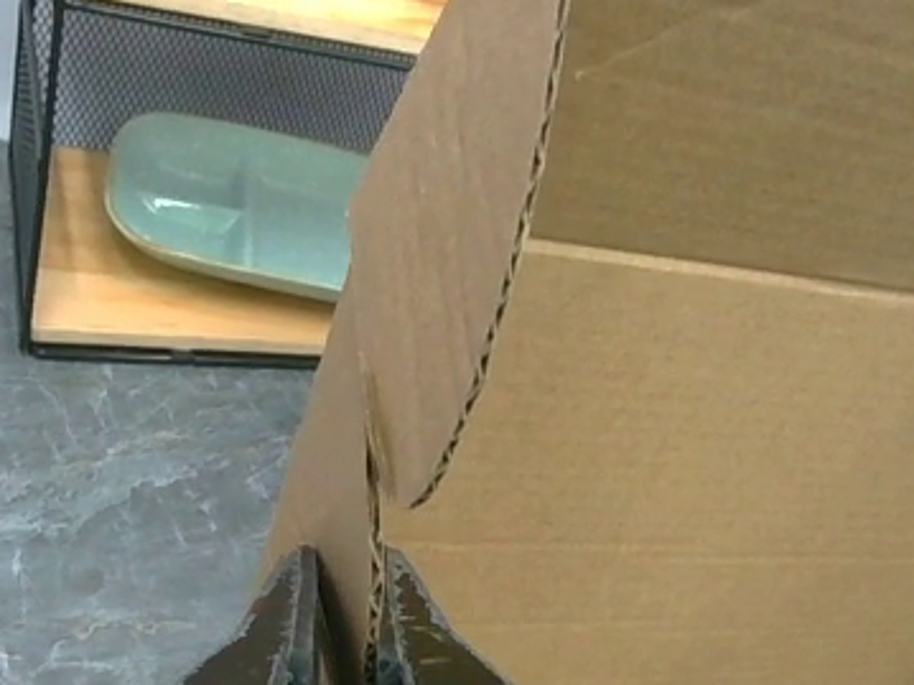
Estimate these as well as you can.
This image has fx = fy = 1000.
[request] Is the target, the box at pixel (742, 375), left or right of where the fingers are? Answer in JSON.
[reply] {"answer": "right"}
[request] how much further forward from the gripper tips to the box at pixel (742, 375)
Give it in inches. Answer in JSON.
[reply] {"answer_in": 1.9}
